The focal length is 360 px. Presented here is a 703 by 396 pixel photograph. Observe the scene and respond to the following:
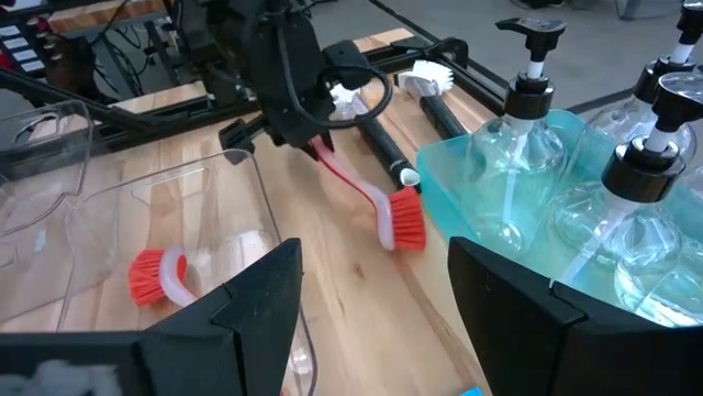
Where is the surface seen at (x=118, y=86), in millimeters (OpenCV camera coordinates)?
(-979, -458, 1492)

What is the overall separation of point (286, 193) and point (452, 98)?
303mm

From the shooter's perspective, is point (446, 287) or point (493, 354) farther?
point (446, 287)

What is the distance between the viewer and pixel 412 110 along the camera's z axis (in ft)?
1.789

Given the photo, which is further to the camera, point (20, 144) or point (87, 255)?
point (20, 144)

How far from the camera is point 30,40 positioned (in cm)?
132.0

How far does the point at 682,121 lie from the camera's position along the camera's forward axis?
15.8 cm

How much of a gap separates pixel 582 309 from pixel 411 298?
27.1 cm

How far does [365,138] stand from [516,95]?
25.9 centimetres

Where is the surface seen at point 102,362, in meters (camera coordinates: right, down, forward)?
(-0.023, 0.016, 0.033)

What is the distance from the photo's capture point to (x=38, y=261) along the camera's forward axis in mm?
409

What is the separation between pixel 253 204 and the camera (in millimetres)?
438

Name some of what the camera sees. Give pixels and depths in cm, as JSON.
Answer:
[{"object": "red-bristled brush", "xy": [406, 220], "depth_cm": 35.3}]

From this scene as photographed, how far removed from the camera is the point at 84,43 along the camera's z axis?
55.09 inches

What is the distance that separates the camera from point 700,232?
0.283 meters

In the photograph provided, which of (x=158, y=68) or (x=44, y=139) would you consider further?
(x=158, y=68)

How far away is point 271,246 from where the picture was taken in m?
0.387

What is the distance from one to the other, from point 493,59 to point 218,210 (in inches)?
95.95
